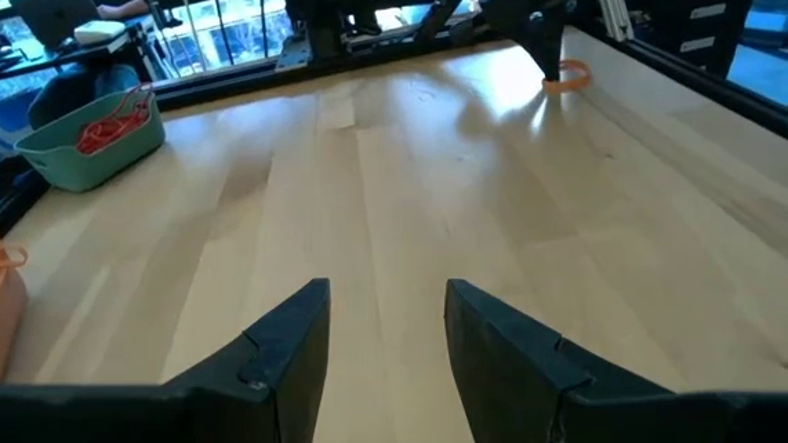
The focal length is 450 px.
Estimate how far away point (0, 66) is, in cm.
171.3
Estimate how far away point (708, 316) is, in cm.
23.0
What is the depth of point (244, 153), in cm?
49.5
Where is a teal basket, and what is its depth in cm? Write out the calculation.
Pixel: (75, 171)
Opposite edges: (38, 172), (159, 111)
Size in the image = sqrt((159 - 38)^2 + (172 - 111)^2) = 136 px
True size: about 14.7 cm
Depth = focal length * true size / size in the image = 450 * 14.7 / 136 = 48.6 cm
